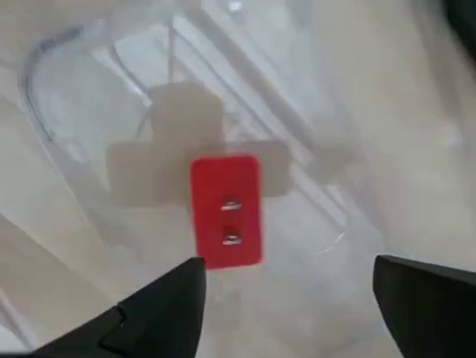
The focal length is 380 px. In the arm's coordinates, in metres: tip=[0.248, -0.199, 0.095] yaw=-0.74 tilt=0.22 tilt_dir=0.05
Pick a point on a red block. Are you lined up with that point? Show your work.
Red block: pixel (226, 211)
Spot straight below the gripper: (266, 232)
Offset right in the image ≈ -0.016 m
Offset up in the image ≈ 0.009 m
Image right, in the arm's axes = (cos(yaw), sin(yaw)) = (cos(-0.74), sin(-0.74)) = (0.738, -0.674)
Image up, in the arm's axes = (-sin(yaw), cos(yaw)) = (0.674, 0.738)
Move = offset right * image right + offset up * image up = -0.016 * (0.738, -0.674) + 0.009 * (0.674, 0.738) = (-0.006, 0.017) m
Goal = tip + move = (0.248, -0.199) + (-0.006, 0.017) = (0.242, -0.182) m
Distance to move = sqrt((-0.006)^2 + 0.017^2) = 0.018 m
Lined up (within 0.02 m)? 0.018 < 0.02, so yes
